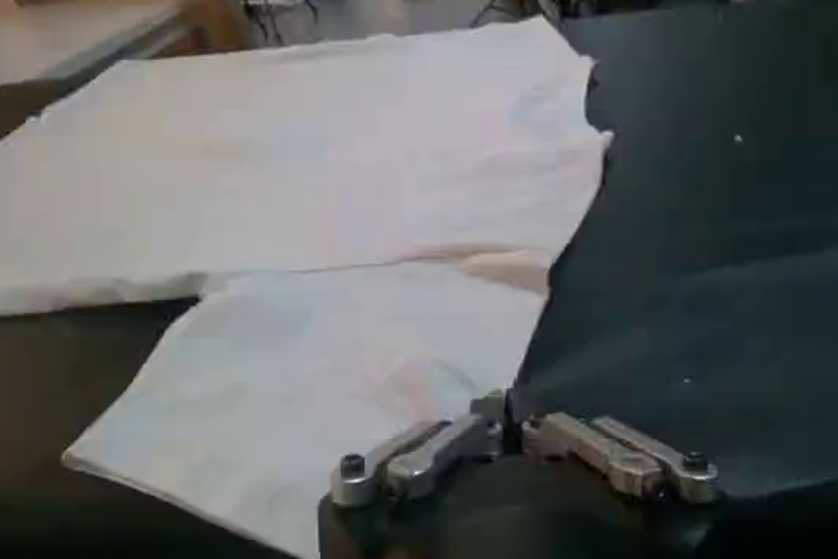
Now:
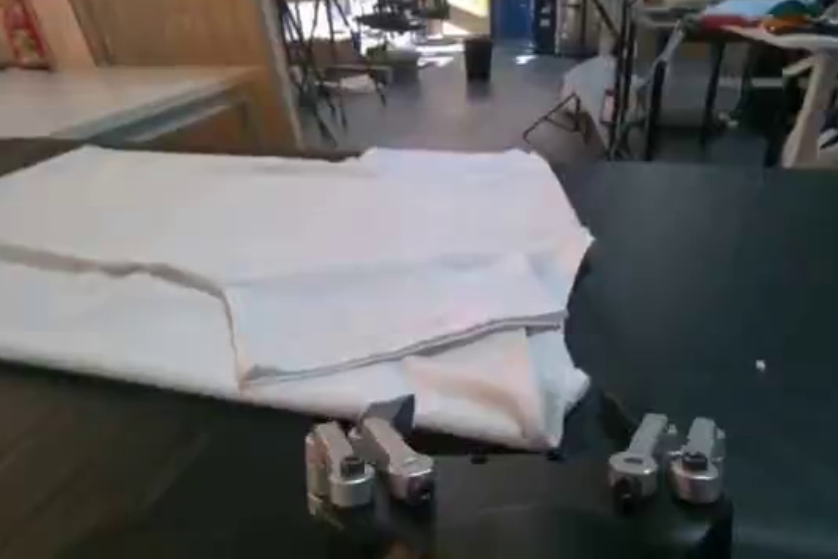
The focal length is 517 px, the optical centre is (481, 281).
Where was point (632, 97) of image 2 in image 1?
out of view
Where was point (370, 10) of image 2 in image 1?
out of view
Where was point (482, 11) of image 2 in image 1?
out of view
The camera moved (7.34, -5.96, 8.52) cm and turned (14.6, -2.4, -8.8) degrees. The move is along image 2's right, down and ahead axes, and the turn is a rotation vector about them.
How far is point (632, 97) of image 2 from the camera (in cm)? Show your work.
In image 1: out of view, so can't triangulate
Estimated depth ≈ 248.8 cm
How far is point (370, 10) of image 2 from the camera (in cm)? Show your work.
In image 1: out of view, so can't triangulate
Estimated depth ≈ 531.3 cm
